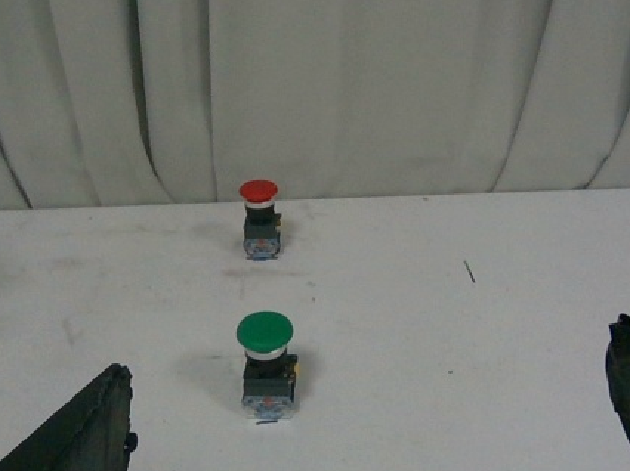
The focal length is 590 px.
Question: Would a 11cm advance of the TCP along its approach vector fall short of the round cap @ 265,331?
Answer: yes

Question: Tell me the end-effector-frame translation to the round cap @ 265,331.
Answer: left: 3.3cm / down: 18.7cm / forward: 23.6cm

